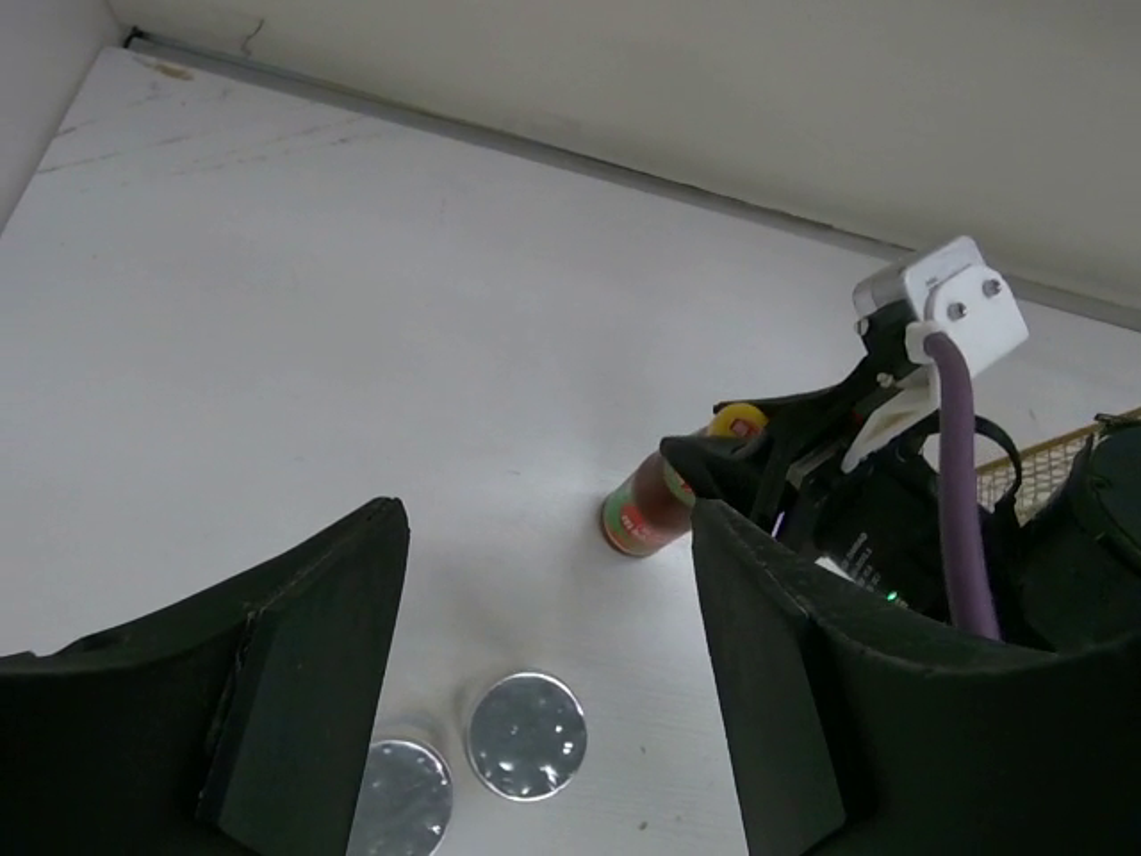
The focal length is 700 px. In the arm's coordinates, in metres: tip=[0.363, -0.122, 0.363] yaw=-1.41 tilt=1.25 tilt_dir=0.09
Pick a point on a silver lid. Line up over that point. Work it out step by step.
Silver lid: pixel (528, 726)
Where the gripper would land: (468, 636)
Error right in the image ≈ 0.023 m
Error up in the image ≈ -0.051 m
Image right, in the arm's axes = (cos(yaw), sin(yaw)) = (cos(-1.41), sin(-1.41)) = (0.160, -0.987)
Image up, in the arm's axes = (-sin(yaw), cos(yaw)) = (0.987, 0.160)
Move = error right · image right + error up · image up = 0.023 · (0.160, -0.987) + (-0.051) · (0.987, 0.160) = (-0.047, -0.031) m
New position = tip + move = (0.363, -0.122) + (-0.047, -0.031) = (0.316, -0.153) m
Distance to move = √((-0.047)² + (-0.031)²) = 0.056 m
Already lined up (within 0.02 m)? 0.056 ≥ 0.02, so no
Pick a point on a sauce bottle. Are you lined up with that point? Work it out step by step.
Sauce bottle: pixel (648, 507)
Where the gripper would land: (468, 636)
Error right in the image ≈ 0.098 m
Error up in the image ≈ 0.067 m
Image right, in the arm's axes = (cos(yaw), sin(yaw)) = (cos(-1.41), sin(-1.41)) = (0.160, -0.987)
Image up, in the arm's axes = (-sin(yaw), cos(yaw)) = (0.987, 0.160)
Move = error right · image right + error up · image up = 0.098 · (0.160, -0.987) + 0.067 · (0.987, 0.160) = (0.082, -0.086) m
New position = tip + move = (0.363, -0.122) + (0.082, -0.086) = (0.445, -0.208) m
Distance to move = √(0.082² + (-0.086)²) = 0.119 m
Lined up (within 0.02 m)? 0.119 ≥ 0.02, so no
